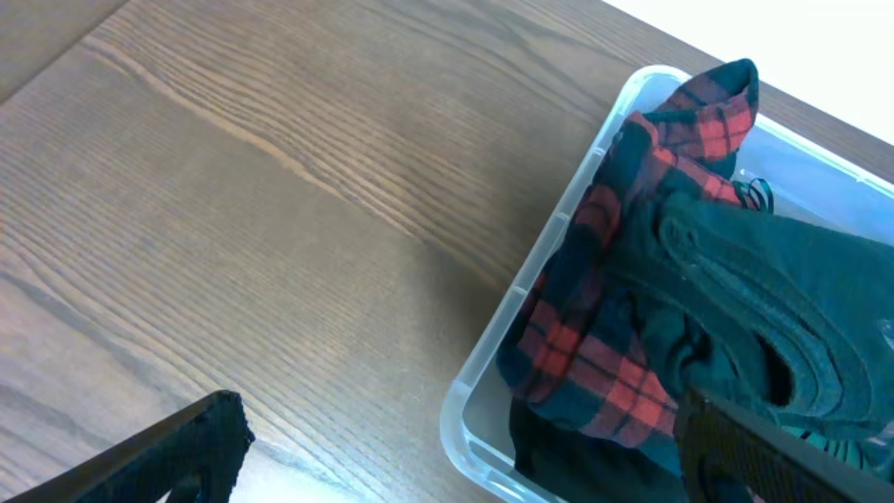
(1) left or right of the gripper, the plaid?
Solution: Right
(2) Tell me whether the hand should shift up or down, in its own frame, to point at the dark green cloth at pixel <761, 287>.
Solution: Down
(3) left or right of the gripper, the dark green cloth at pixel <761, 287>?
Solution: Right
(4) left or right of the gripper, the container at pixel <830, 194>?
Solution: Right
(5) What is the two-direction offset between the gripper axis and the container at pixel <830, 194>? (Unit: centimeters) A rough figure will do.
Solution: Right: 25cm and down: 2cm
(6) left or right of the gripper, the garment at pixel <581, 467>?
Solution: Right
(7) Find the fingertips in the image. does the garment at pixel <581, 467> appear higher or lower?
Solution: Lower
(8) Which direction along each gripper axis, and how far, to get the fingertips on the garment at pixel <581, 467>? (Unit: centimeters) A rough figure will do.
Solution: Right: 7cm, down: 14cm and forward: 10cm
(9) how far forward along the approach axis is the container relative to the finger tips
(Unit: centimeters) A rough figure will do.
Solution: Around 21cm
